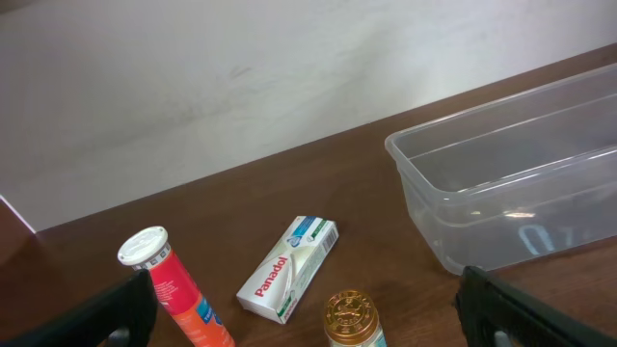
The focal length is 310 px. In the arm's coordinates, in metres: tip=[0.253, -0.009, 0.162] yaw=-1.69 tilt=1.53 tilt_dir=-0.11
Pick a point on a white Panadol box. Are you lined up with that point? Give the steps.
White Panadol box: at (271, 293)
Going straight down, the gripper lands: below the image
Gap right in the image ~ -0.077 m
Gap up in the image ~ 0.132 m
Image right, in the arm's axes = (cos(yaw), sin(yaw)) = (cos(-1.69), sin(-1.69)) = (-0.119, -0.993)
Image up, in the arm's axes = (-sin(yaw), cos(yaw)) = (0.993, -0.119)
Move = gap right * image right + gap up * image up = -0.077 * (-0.119, -0.993) + 0.132 * (0.993, -0.119) = (0.140, 0.061) m
Target = tip + move = (0.253, -0.009) + (0.140, 0.061) = (0.393, 0.052) m
Length of the move = sqrt(0.140**2 + 0.061**2) = 0.153 m
Lined up (within 0.02 m)? 0.153 >= 0.02, so no
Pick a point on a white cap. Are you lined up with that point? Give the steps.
White cap: at (142, 246)
Going straight down, the gripper lands: below the image
Gap right in the image ~ -0.121 m
Gap up in the image ~ 0.087 m
Image right, in the arm's axes = (cos(yaw), sin(yaw)) = (cos(-1.69), sin(-1.69)) = (-0.119, -0.993)
Image up, in the arm's axes = (-sin(yaw), cos(yaw)) = (0.993, -0.119)
Move = gap right * image right + gap up * image up = -0.121 * (-0.119, -0.993) + 0.087 * (0.993, -0.119) = (0.101, 0.110) m
Target = tip + move = (0.253, -0.009) + (0.101, 0.110) = (0.354, 0.101) m
Length of the move = sqrt(0.101**2 + 0.110**2) = 0.149 m
Lined up (within 0.02 m)? 0.149 >= 0.02, so no
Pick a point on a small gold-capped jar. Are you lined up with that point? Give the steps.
Small gold-capped jar: at (350, 312)
Going straight down, the gripper lands: below the image
Gap right in the image ~ -0.004 m
Gap up in the image ~ 0.075 m
Image right, in the arm's axes = (cos(yaw), sin(yaw)) = (cos(-1.69), sin(-1.69)) = (-0.119, -0.993)
Image up, in the arm's axes = (-sin(yaw), cos(yaw)) = (0.993, -0.119)
Move = gap right * image right + gap up * image up = -0.004 * (-0.119, -0.993) + 0.075 * (0.993, -0.119) = (0.075, -0.005) m
Target = tip + move = (0.253, -0.009) + (0.075, -0.005) = (0.328, -0.014) m
Length of the move = sqrt(0.075**2 + (-0.005)**2) = 0.075 m
Lined up (within 0.02 m)? 0.075 >= 0.02, so no
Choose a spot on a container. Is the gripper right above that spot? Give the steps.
Container: at (506, 165)
Going straight down, the gripper lands: below the image
Gap right in the image ~ 0.193 m
Gap up in the image ~ 0.251 m
Image right, in the arm's axes = (cos(yaw), sin(yaw)) = (cos(-1.69), sin(-1.69)) = (-0.119, -0.993)
Image up, in the arm's axes = (-sin(yaw), cos(yaw)) = (0.993, -0.119)
Move = gap right * image right + gap up * image up = 0.193 * (-0.119, -0.993) + 0.251 * (0.993, -0.119) = (0.226, -0.222) m
Target = tip + move = (0.253, -0.009) + (0.226, -0.222) = (0.479, -0.231) m
Length of the move = sqrt(0.226**2 + (-0.222)**2) = 0.317 m
Lined up (within 0.02 m)? 0.317 >= 0.02, so no
